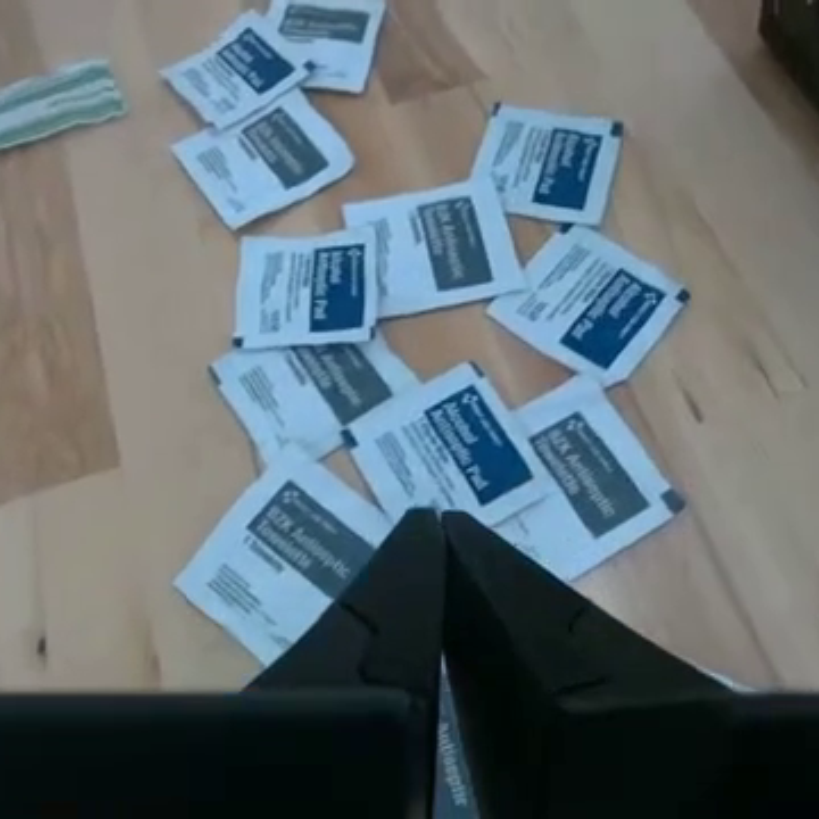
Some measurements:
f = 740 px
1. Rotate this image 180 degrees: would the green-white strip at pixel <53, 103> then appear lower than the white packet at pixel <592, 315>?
yes
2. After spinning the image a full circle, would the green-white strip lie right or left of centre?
left
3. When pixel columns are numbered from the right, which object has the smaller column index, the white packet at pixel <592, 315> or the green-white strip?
the white packet
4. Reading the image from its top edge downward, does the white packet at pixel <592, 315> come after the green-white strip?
yes
